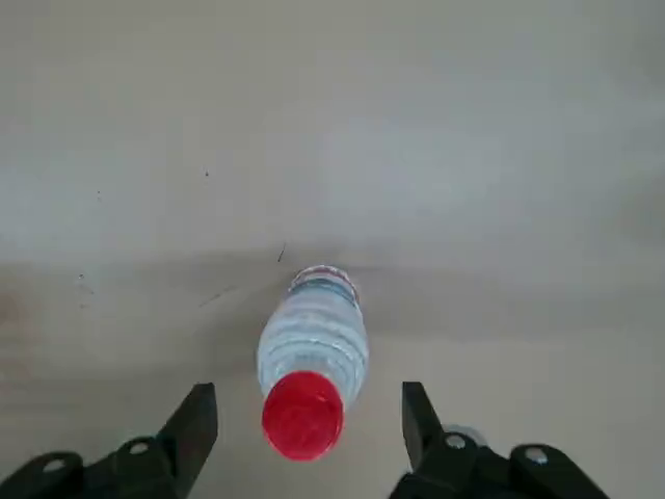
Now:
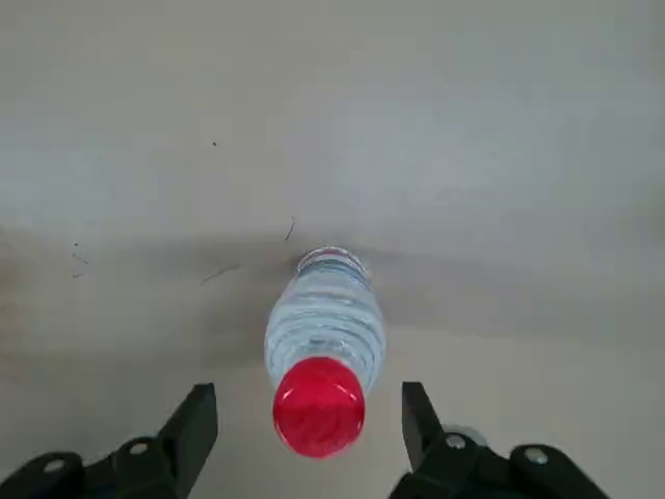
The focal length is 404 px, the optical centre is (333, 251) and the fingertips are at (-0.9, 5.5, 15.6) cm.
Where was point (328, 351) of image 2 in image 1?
[312, 365]
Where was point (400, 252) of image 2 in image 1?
[388, 265]
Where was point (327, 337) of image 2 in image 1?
[311, 352]
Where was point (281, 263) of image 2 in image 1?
[275, 282]
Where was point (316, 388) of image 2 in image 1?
[299, 399]
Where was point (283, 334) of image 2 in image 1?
[271, 350]
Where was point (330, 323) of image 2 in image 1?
[315, 340]
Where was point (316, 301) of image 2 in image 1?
[302, 320]
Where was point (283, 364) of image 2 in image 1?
[271, 377]
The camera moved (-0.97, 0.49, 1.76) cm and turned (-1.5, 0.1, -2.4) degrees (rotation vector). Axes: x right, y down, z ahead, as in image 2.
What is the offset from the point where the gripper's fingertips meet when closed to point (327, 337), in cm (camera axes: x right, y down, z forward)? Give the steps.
Match in image 1: (311, 352)
Lens distortion: small
Corrected for the turn = (311, 352) rotated by (1.5, -0.1, 2.4) degrees = (306, 340)
Shift in x = 306 − 327 = -21 px
Pixels from centre = 306 − 333 = -27 px
Depth = (focal length × move right − pixels from centre × move ahead) ÷ shift = (404 × (-0.97) − (-27) × 1.76) ÷ (-21) = (-391.88 − (-47.52)) ÷ (-21) = -344.36 ÷ (-21) = 16.4 cm
Right of the camera = (x − centre x) × depth ÷ focal length = (327 − 333) × 16.4 ÷ 404 = -0.2 cm
Down from the camera = (y − centre y) × depth ÷ focal length = (337 − 251) × 16.4 ÷ 404 = 3.5 cm
Offset = (right, down, depth) − fingertips = (-0.2, 3.5, 16.4) − (-0.9, 5.5, 15.6) = (0.7, -2.0, 0.8) cm
Between the fingers? no
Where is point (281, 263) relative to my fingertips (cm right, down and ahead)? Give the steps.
Match in image 1: (275, 282)
Lens distortion: small
Corrected for the turn = (275, 282) rotated by (1.5, -0.1, 2.4) degrees = (273, 269)
Shift in x = 273 − 281 = -8 px, too small to triangulate
Estimated depth ≈ 35.5 cm
Right of the camera = (x − centre x) × depth ÷ focal length = (281 − 333) × 35.5 ÷ 404 = -4.6 cm
Down from the camera = (y − centre y) × depth ÷ focal length = (263 − 251) × 35.5 ÷ 404 = 1.1 cm
Offset = (right, down, depth) − fingertips = (-4.6, 1.1, 35.5) − (-0.9, 5.5, 15.6) = (-3.7, -4.4, 19.9) cm
Between the fingers? no
